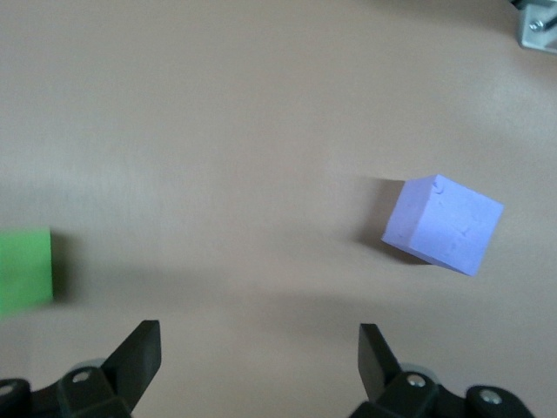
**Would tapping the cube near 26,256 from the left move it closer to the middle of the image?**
yes

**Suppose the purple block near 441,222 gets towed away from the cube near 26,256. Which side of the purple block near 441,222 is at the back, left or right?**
left

